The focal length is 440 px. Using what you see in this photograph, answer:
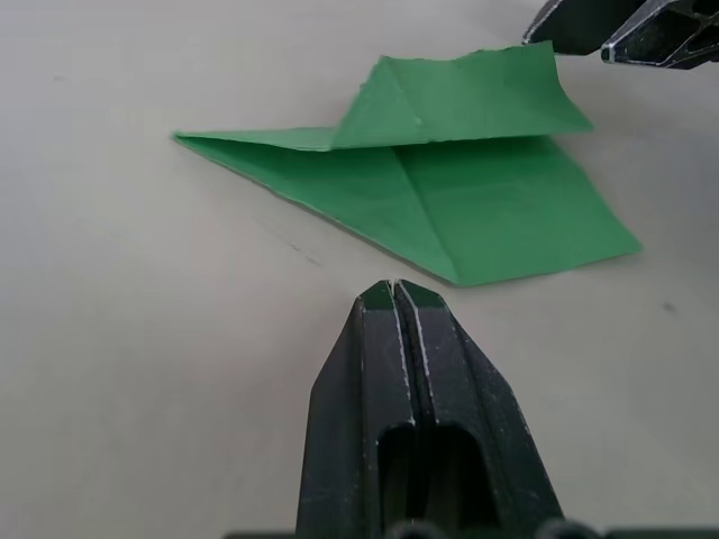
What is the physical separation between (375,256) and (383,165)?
0.106ft

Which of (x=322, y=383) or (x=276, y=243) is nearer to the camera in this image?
(x=322, y=383)

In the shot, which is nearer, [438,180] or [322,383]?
[322,383]

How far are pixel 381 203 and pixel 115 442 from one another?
94mm

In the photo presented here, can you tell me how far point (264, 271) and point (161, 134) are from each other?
65 mm

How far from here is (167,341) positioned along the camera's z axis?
0.11 m

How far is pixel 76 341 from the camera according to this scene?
4.23 inches

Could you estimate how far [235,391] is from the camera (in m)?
0.11

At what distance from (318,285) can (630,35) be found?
0.414 ft

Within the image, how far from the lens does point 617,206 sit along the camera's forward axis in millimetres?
170

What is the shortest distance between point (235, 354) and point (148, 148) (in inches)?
3.10

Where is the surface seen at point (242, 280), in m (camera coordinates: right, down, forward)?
(-0.033, 0.003, 0.123)

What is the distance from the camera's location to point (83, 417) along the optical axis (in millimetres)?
99

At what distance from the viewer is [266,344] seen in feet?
0.37

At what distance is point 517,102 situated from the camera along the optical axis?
0.540 ft

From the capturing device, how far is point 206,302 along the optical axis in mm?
118

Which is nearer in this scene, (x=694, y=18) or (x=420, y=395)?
(x=420, y=395)

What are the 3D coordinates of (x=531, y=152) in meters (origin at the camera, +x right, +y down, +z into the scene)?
(0.067, -0.046, 0.172)

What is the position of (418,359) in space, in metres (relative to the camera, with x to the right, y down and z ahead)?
(0.009, 0.014, 0.067)

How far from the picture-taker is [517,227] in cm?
14.7

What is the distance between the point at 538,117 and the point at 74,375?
0.17 meters
